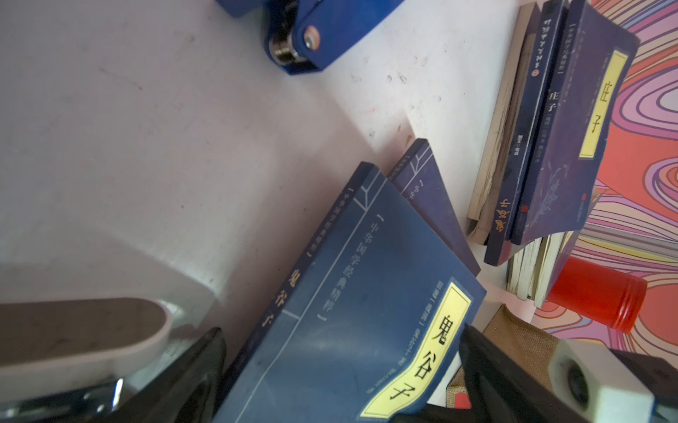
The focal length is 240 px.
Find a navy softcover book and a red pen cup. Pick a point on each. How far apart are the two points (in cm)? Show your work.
Navy softcover book: at (415, 177), depth ≈ 13.8 cm
Red pen cup: at (596, 291), depth ≈ 45.8 cm
Gap across the image ≈ 48.3 cm
Depth gap = 45.8 − 13.8 = 32.0 cm
Distance = √(gap across the image² + depth gap²) = √(48.3² + 32.0²) = 57.9 cm
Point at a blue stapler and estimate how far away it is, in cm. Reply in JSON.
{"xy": [314, 28], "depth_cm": 7.4}
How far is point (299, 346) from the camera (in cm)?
10.3
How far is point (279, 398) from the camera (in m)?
0.10
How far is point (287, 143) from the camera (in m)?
0.10
